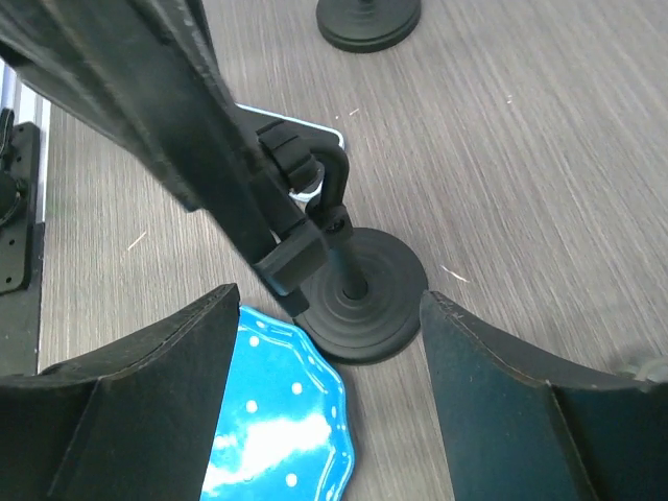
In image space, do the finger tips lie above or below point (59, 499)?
above
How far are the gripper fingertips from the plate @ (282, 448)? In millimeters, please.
196 millimeters
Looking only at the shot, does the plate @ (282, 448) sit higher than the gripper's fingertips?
no
